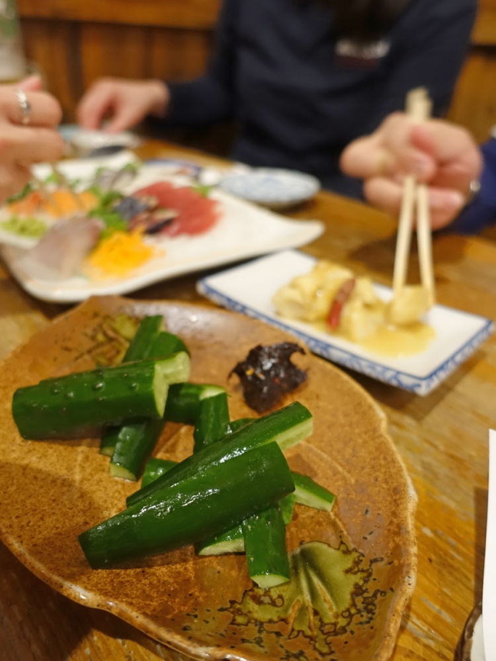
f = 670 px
Query: Which of the red pickled vegetable piece located at [340, 303] or the sliced cucumber spear located at [191, 507] is the shorter distance from the camera?
(A) the red pickled vegetable piece
(B) the sliced cucumber spear
Result: (B)
Query: Need to know how long the sliced cucumber spear located at [191, 507] is before moving on.
(A) 7 inches
(B) 3 inches
Result: (B)
Query: Any idea how far the red pickled vegetable piece located at [340, 303] is from the sliced cucumber spear located at [191, 507]?
(A) 3 inches
(B) 7 inches
Result: (B)
